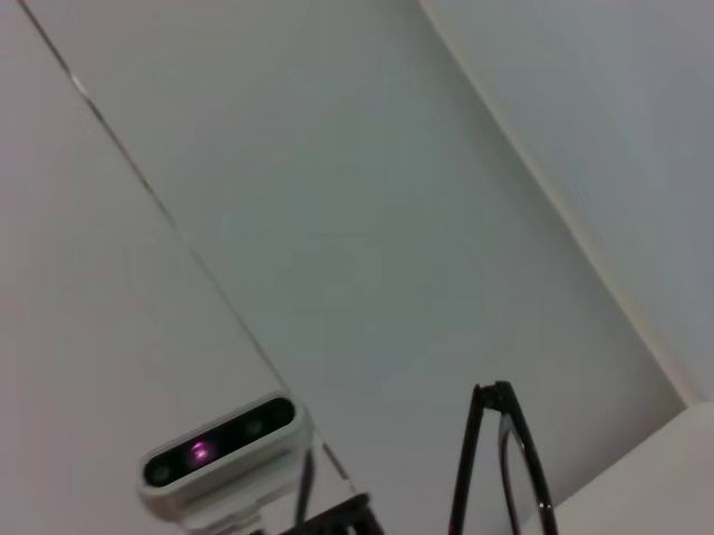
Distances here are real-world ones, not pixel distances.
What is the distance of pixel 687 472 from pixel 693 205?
0.900 ft

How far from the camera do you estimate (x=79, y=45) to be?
65.5cm

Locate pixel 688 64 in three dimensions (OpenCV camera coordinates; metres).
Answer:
(0.238, -0.151, 0.500)

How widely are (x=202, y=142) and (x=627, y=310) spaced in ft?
1.577

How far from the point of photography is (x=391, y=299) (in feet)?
2.324

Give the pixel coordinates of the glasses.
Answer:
(529,447)

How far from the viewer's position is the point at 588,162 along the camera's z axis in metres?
0.649

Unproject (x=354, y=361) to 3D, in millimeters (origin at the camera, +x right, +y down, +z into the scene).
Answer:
(-11, 96, 700)

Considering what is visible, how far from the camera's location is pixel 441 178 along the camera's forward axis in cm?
71.9

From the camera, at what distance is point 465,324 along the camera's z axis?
0.724m

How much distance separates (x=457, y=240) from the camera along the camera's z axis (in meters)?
0.722

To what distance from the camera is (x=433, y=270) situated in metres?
0.717

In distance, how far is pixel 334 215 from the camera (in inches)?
27.47

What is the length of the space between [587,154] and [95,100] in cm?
47.4

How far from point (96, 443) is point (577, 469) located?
503 millimetres
